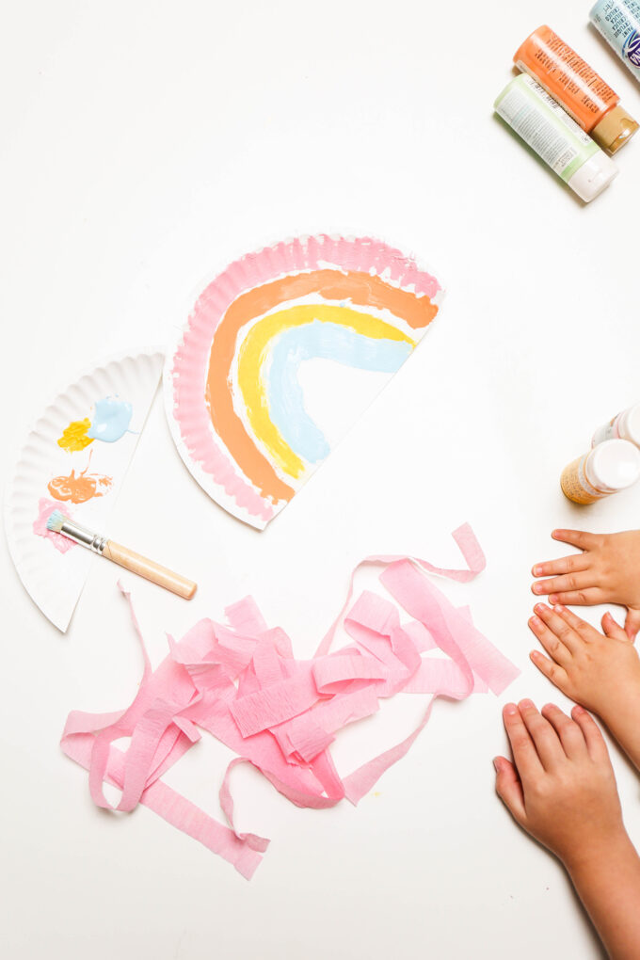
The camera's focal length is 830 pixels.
Q1. Give your best guess for how wide the paintbrush at (121, 556) is. Tell me briefly.
A1. That'd be about 0.013 metres.

Q2. How long is the paintbrush at (121, 556), measured along its longest visible side? Tell me briefly.
A2. close to 0.122 metres

Q3. Judging from the image, how far is the painted paper plate at (288, 362) from the pile of pink streamer at (288, 701)? Tell me briefly.
A3. ~0.259 metres

Q4. The length of the painted paper plate at (288, 362) is what? Tell me briefly.
A4. That's around 0.234 metres.

Q5. the paint bottle at (554, 137) broader than 0.018 metres
(yes/no)
A5. Yes.

Q6. Okay, and how long is the paint bottle at (554, 137)? Tell me briefly.
A6. Probably 0.111 metres.

